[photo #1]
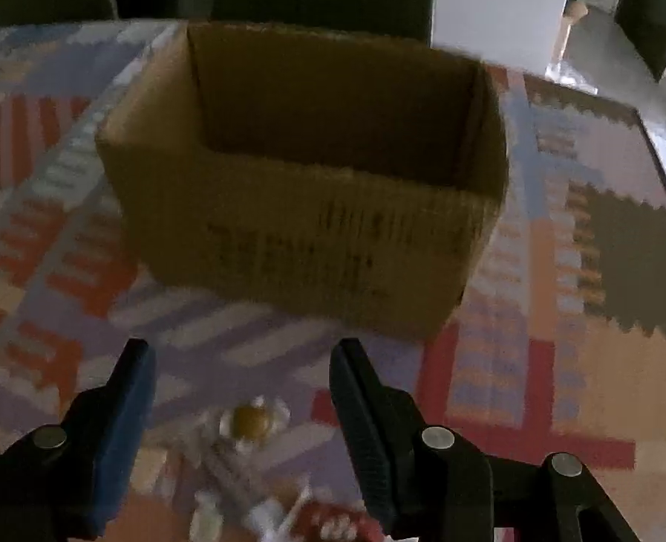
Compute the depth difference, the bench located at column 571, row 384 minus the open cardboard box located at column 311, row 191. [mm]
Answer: The depth of the bench located at column 571, row 384 exceeds that of the open cardboard box located at column 311, row 191 by 94mm.
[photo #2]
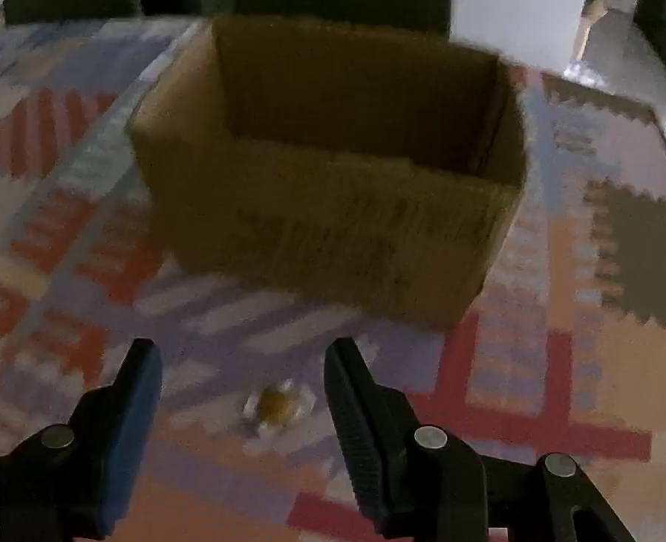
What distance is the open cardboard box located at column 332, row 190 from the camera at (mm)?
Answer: Relative to the camera, the open cardboard box located at column 332, row 190 sits at a depth of 242mm.
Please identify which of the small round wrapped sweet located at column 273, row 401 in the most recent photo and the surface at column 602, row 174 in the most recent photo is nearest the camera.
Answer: The small round wrapped sweet located at column 273, row 401 in the most recent photo and the surface at column 602, row 174 in the most recent photo differ in depth, and the closer of them is the small round wrapped sweet located at column 273, row 401 in the most recent photo.
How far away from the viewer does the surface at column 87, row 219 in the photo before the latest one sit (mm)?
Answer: The distance from the camera to the surface at column 87, row 219 in the photo before the latest one is 381mm.
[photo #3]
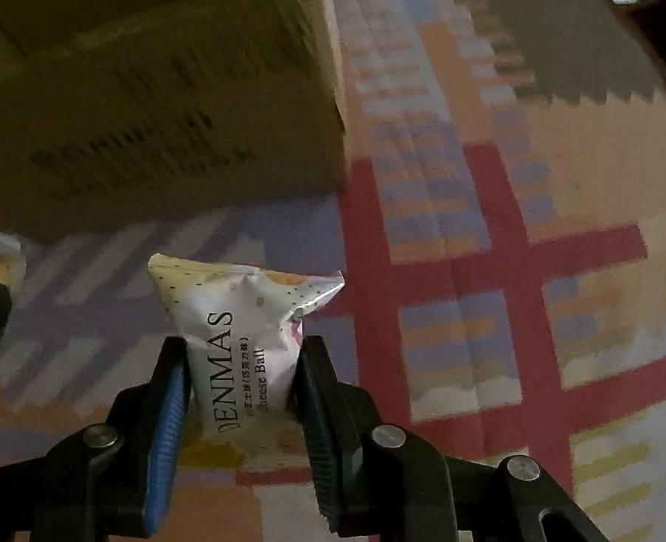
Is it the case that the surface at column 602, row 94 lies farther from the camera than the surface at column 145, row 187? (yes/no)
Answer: yes
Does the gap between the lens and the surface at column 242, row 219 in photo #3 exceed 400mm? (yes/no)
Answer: no
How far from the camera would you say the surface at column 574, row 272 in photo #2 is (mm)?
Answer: From where the picture was taken, the surface at column 574, row 272 in photo #2 is about 371mm away.
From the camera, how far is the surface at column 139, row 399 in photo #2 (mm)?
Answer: The distance from the camera to the surface at column 139, row 399 in photo #2 is 87mm.
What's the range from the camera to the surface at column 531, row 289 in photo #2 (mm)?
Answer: The z-distance from the camera to the surface at column 531, row 289 in photo #2 is 361mm.
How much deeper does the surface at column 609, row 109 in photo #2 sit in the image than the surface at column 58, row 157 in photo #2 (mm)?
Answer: From the viewpoint, the surface at column 609, row 109 in photo #2 is farther than the surface at column 58, row 157 in photo #2 by approximately 81mm.
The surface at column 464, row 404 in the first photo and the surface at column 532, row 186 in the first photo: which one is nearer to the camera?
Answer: Between the surface at column 532, row 186 in the first photo and the surface at column 464, row 404 in the first photo, the nearer to the camera turns out to be the surface at column 464, row 404 in the first photo.
